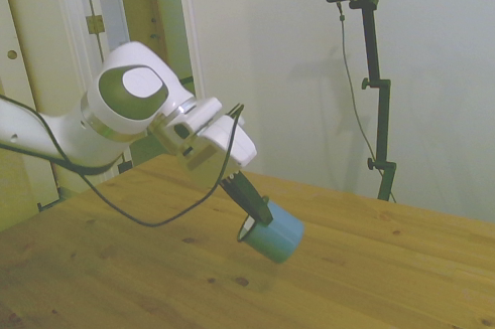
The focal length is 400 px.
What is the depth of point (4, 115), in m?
0.499
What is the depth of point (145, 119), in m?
0.521
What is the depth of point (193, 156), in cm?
63.7
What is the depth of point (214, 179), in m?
0.628
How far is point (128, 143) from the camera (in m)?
0.548
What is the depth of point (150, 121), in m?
0.535
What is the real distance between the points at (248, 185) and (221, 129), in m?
0.120
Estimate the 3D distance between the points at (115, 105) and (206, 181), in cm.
22.7
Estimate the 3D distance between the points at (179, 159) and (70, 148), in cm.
19.3
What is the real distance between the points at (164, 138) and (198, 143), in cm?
6.1
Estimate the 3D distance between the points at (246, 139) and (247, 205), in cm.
13.0
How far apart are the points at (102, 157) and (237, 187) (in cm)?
20.3
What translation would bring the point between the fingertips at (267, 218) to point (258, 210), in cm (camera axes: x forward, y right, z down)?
-1.3, -1.5, -1.6
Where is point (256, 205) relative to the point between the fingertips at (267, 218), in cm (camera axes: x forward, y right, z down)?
-1.3, -1.9, -2.4
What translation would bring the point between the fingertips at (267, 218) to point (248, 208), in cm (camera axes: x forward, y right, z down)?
-0.2, -3.0, -1.6
